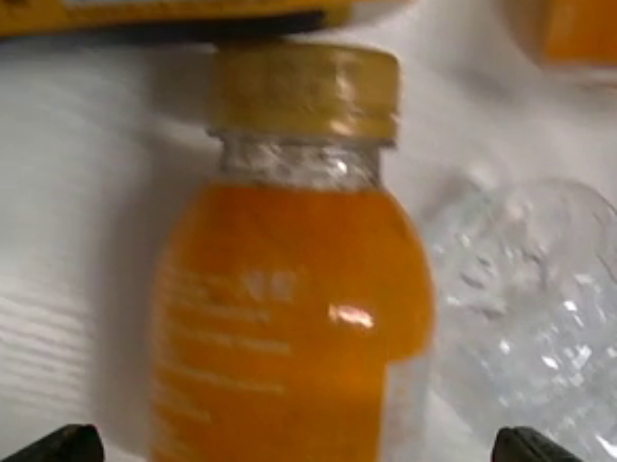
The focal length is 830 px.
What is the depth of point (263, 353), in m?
0.160
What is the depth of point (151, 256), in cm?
20.2
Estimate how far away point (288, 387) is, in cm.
16.1
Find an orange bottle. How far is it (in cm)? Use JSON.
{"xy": [294, 292], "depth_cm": 15.8}
